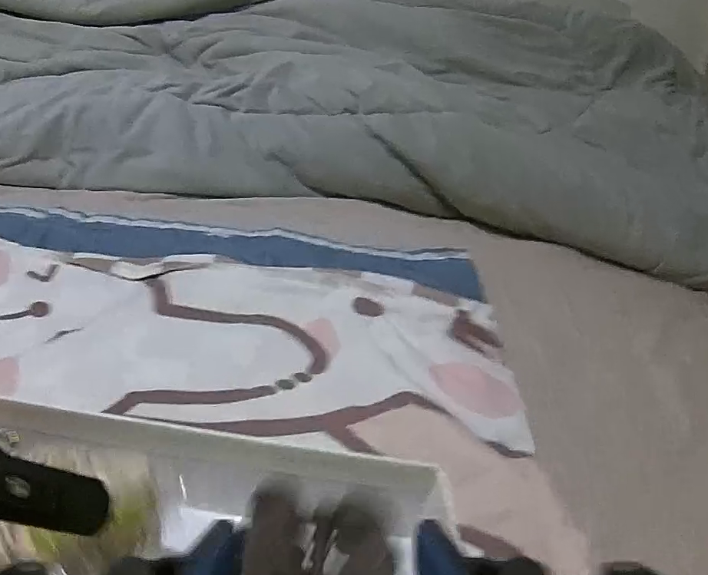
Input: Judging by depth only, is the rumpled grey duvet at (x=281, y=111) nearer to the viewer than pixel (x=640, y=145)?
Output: yes
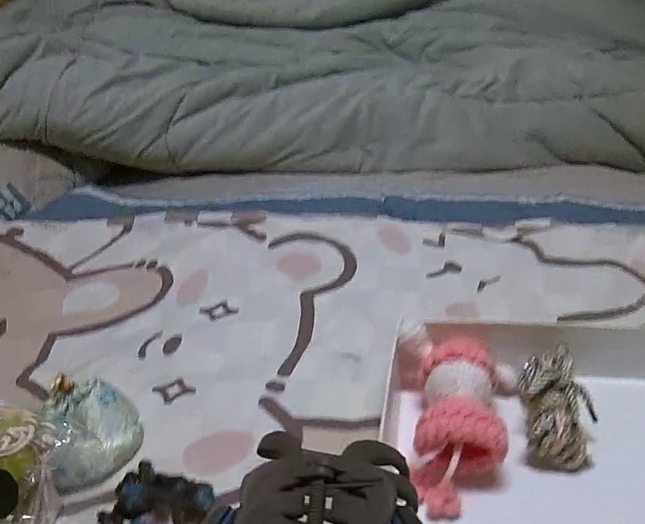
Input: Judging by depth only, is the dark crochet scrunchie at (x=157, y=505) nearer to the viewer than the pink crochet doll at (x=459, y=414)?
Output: yes
